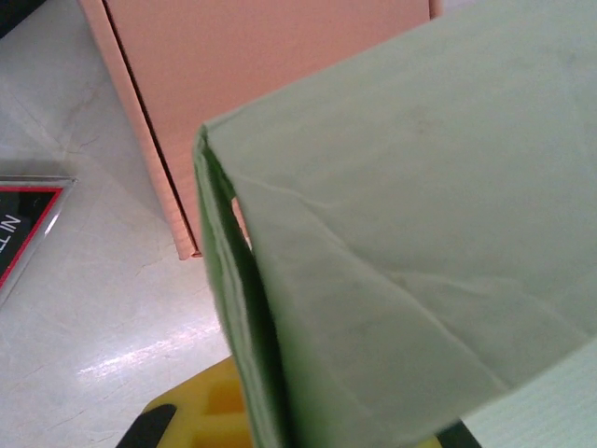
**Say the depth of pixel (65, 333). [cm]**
I'd say 17.7 cm.

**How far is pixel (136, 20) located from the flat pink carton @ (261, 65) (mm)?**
Close to 46 mm.

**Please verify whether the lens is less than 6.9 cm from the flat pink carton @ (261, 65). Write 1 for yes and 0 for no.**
0

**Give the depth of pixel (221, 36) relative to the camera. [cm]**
I'd say 13.4 cm.

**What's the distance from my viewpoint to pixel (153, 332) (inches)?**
I'd say 7.8 in.

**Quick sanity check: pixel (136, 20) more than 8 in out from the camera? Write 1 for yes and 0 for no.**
0

